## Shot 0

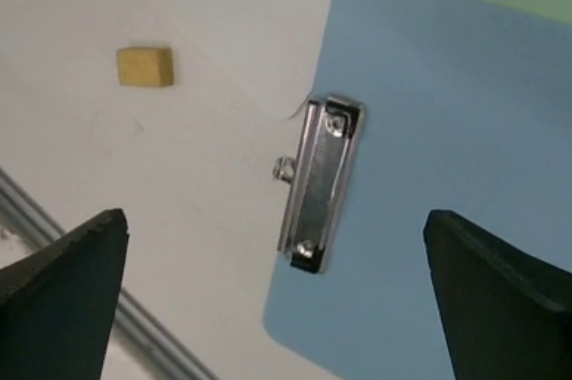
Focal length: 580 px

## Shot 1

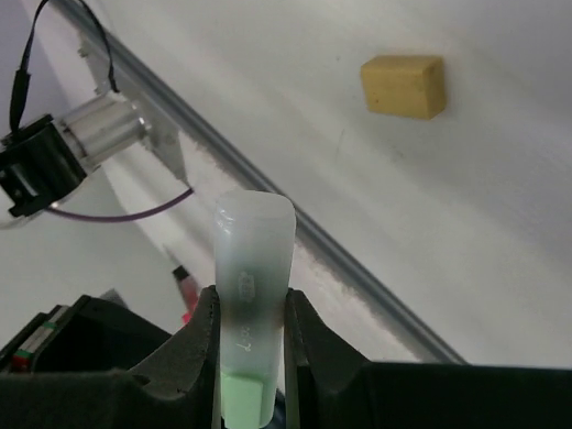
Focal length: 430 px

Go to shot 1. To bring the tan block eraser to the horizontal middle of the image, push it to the left.
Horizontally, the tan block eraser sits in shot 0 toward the left.
